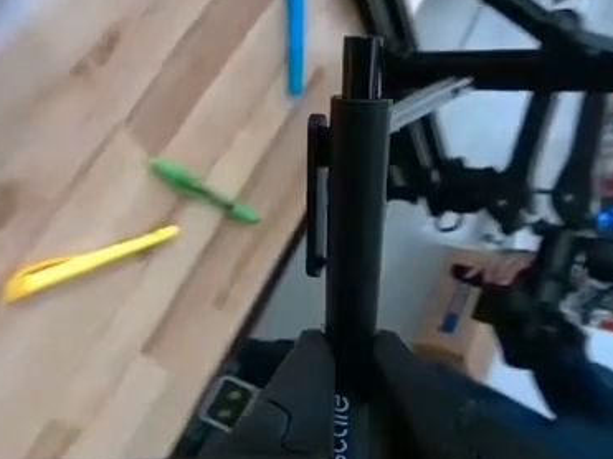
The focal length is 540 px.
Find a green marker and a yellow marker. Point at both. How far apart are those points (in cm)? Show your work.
Green marker: pixel (172, 172), depth ≈ 41.0 cm
Yellow marker: pixel (48, 273), depth ≈ 34.0 cm
Difference in the image plane ≈ 9.8 cm
Depth difference = 41.0 − 34.0 = 7.0 cm
Straight-line distance = √(difference in the image plane² + depth difference²) = √(9.8² + 7.0²) = 12.0 cm
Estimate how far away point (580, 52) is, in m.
0.516
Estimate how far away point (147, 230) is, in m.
0.410
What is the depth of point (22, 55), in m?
0.309
